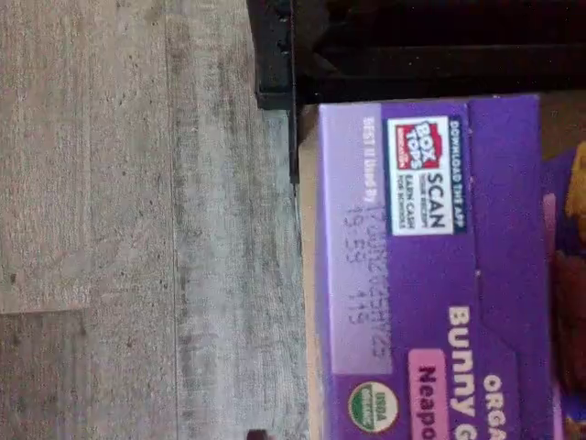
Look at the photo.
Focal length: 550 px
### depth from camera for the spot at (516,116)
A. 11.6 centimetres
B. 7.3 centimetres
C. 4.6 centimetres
A. 11.6 centimetres

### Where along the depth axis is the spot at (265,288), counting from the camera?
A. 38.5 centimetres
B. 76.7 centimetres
A. 38.5 centimetres

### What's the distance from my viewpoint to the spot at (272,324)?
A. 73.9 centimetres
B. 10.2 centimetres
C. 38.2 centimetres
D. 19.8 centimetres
C. 38.2 centimetres

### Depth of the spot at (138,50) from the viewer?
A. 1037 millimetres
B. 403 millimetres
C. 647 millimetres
B. 403 millimetres

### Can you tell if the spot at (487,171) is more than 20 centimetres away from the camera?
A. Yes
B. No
B. No

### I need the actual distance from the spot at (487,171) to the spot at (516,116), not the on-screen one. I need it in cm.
1.3 centimetres.

